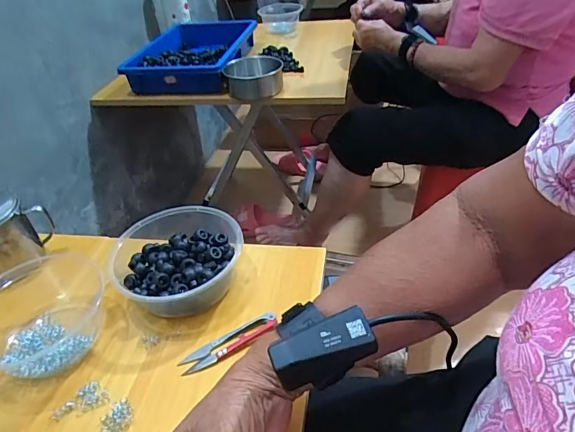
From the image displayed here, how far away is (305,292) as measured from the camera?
473mm

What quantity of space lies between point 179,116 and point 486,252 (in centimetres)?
113.6

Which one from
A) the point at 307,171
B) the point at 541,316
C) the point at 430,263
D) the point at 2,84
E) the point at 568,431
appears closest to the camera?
the point at 568,431

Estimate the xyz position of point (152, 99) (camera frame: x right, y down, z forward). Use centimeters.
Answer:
(-30.4, -26.2, 94.0)

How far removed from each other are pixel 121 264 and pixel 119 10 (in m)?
0.82

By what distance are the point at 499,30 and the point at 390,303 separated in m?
0.68

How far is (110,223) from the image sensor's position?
103.5cm

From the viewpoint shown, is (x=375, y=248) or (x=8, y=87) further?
(x=8, y=87)

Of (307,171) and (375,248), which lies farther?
(307,171)

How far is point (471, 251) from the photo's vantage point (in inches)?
11.86

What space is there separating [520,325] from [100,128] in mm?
991

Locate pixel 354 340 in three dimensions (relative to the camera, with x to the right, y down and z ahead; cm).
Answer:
(4.4, 8.2, 27.3)

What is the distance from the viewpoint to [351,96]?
127.1cm

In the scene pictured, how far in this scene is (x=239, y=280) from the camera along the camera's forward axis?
1.587 feet

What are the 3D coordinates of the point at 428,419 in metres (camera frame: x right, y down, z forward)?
(0.116, 0.167, 0.344)

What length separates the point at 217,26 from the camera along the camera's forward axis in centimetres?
113.5

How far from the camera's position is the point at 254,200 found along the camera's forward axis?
4.567 feet

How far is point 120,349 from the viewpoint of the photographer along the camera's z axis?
422 millimetres

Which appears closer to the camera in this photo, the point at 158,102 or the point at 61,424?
the point at 61,424

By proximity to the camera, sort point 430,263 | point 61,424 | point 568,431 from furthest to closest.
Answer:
point 61,424, point 430,263, point 568,431

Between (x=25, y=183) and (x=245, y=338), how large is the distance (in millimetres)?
657

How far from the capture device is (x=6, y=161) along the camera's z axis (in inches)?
30.57

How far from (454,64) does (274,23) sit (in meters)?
0.59
